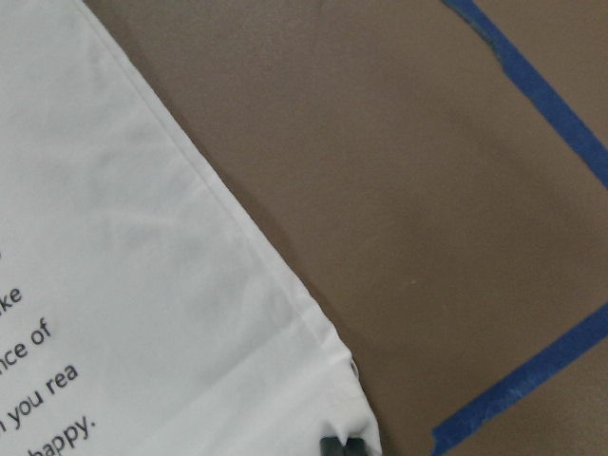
I'd like the distance from the camera to the surface at (143, 359). (in cm) Answer: Around 19.3 cm.
I'd like the distance from the camera to the surface at (365, 263). (in cm) Answer: Around 18.5 cm.
I'd like the distance from the camera to the surface at (432, 317). (in cm) Answer: Around 18.0 cm.
I'd like the distance from the camera to the surface at (348, 311). (in cm) Answer: Around 18.5 cm.
I'd like the distance from the camera to the surface at (189, 199). (in cm) Answer: Around 19.6 cm.
I'd like the distance from the camera to the surface at (397, 74). (in cm) Answer: Around 18.8 cm.
Find the depth of the surface at (374, 425). (in cm) Answer: The surface at (374, 425) sits about 17.2 cm away.
Say how far the surface at (374, 425) is from the surface at (189, 199). (in cm) Answer: approx 12.2 cm
